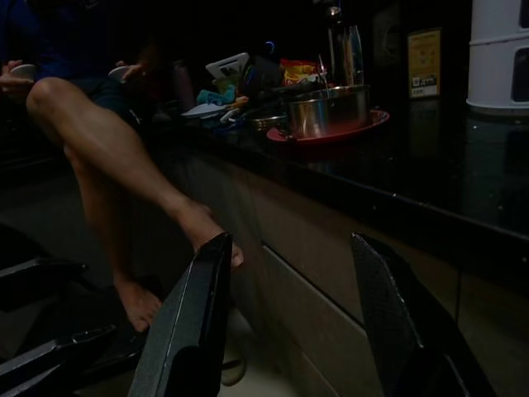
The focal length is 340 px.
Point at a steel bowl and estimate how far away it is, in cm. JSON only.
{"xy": [333, 111], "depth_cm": 52.9}
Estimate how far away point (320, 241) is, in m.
0.521
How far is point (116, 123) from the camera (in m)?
0.793
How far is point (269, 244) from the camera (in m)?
0.749
